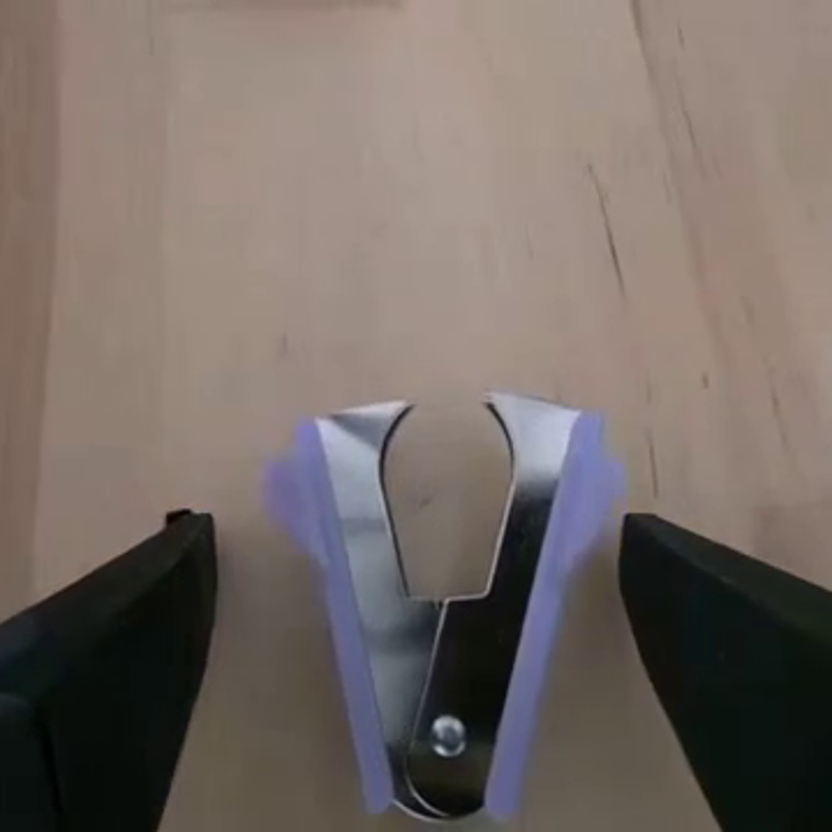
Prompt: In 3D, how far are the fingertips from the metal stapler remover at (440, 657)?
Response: 0.6 inches.

